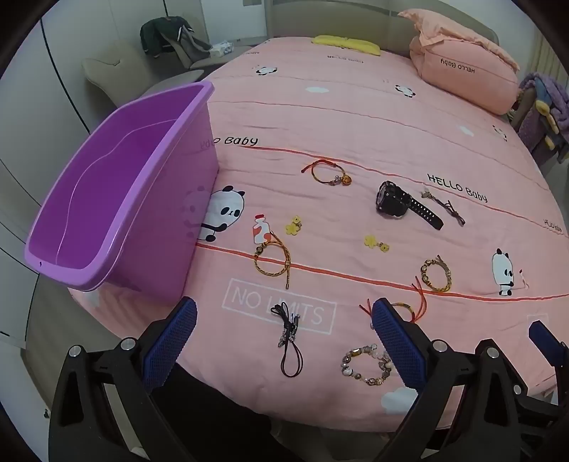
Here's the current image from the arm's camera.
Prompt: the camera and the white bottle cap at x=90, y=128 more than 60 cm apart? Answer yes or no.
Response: not found

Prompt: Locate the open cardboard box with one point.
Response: not in view

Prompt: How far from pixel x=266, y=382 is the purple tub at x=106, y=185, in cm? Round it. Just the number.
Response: 45

